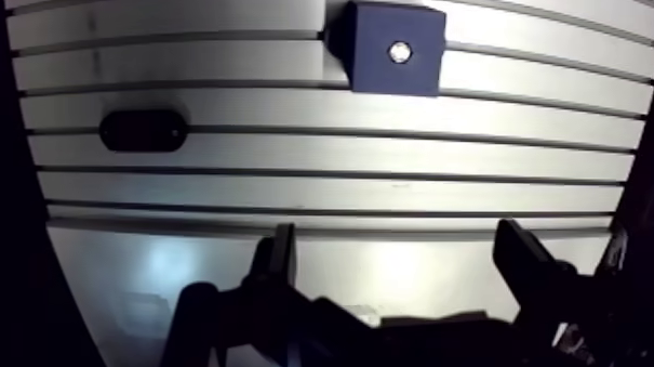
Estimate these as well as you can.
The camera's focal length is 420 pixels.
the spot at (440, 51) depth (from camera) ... 12.8 inches
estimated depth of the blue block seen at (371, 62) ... 12.9 inches
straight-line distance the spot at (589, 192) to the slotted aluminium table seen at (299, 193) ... 15.2 inches
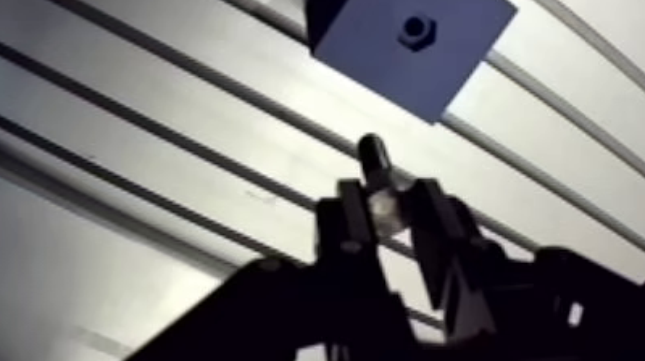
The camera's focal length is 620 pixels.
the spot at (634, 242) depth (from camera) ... 18.5 inches
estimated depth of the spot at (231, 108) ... 14.9 inches
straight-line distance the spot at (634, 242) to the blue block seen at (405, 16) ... 12.5 inches
